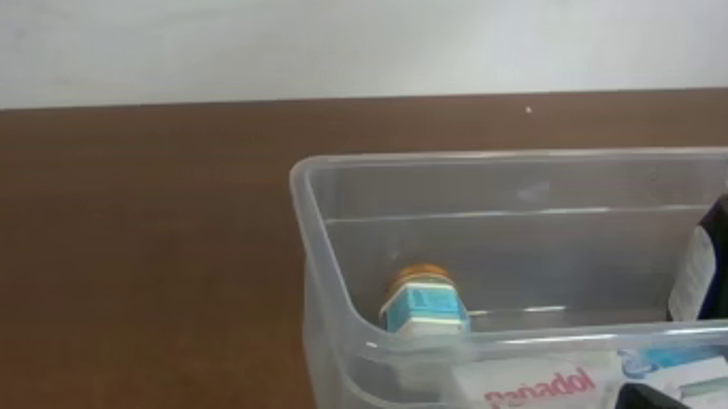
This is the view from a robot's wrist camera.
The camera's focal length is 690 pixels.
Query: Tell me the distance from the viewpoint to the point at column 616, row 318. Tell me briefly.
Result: Somewhere near 406 mm.
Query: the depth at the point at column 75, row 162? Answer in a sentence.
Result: The point at column 75, row 162 sits about 499 mm away.
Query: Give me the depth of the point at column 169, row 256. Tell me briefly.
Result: Roughly 414 mm.
